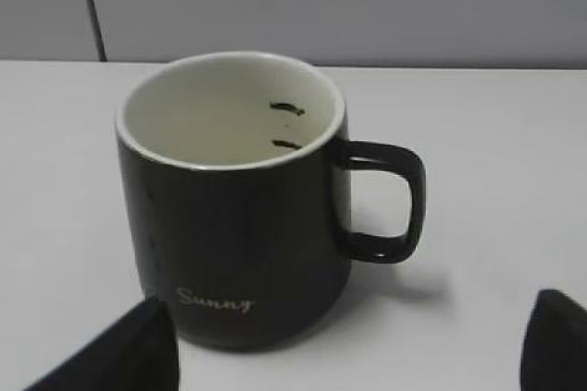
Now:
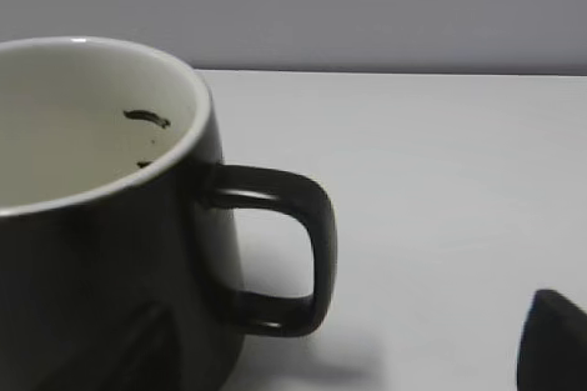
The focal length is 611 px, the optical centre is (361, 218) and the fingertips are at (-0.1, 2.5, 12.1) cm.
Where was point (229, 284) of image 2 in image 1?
[344, 227]
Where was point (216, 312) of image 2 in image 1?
[339, 243]
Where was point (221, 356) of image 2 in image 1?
[336, 277]
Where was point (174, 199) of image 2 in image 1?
[319, 167]
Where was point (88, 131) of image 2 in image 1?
[243, 118]
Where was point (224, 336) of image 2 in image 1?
[342, 261]
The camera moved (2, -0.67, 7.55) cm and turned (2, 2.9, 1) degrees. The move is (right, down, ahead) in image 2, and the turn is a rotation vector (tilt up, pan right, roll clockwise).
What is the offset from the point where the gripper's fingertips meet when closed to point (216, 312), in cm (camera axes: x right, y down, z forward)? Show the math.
Match in image 1: (339, 243)
Lens distortion: small
Corrected for the turn = (339, 243) rotated by (-2, -2.9, -1) degrees = (309, 265)
Shift in x = 309 - 216 = 93 px
Pixels from centre = 309 - 361 = -52 px
Depth = (focal length × move right - pixels from centre × move ahead) / shift = (611 × 2 - (-52) × 7.55) / 93 = (1222 - (-392.6)) / 93 = 1614.6 / 93 = 17.4 cm
Right of the camera = (x - centre x) × depth / focal length = (216 - 361) × 17.4 / 611 = -4.1 cm
Down from the camera = (y - centre y) × depth / focal length = (312 - 218) × 17.4 / 611 = 2.7 cm
Offset = (right, down, depth) - fingertips = (-4.1, 2.7, 17.4) - (-0.1, 2.5, 12.1) = (-4.0, 0.2, 5.3) cm
If I closed now, would that point be between the fingertips? no
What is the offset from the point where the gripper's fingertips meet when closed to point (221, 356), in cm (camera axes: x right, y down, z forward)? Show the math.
Match in image 1: (336, 277)
Lens distortion: small
Corrected for the turn = (336, 277) rotated by (-2, -2.9, -1) degrees = (306, 300)
Shift in x = 306 - 221 = 85 px
Pixels from centre = 306 - 361 = -55 px
Depth = (focal length × move right - pixels from centre × move ahead) / shift = (611 × 2 - (-55) × 7.55) / 85 = (1222 - (-415.25)) / 85 = 1637.25 / 85 = 19.3 cm
Right of the camera = (x - centre x) × depth / focal length = (221 - 361) × 19.3 / 611 = -4.4 cm
Down from the camera = (y - centre y) × depth / focal length = (356 - 218) × 19.3 / 611 = 4.4 cm
Offset = (right, down, depth) - fingertips = (-4.4, 4.4, 19.3) - (-0.1, 2.5, 12.1) = (-4.3, 1.9, 7.2) cm
If I closed now, would that point be between the fingertips? no
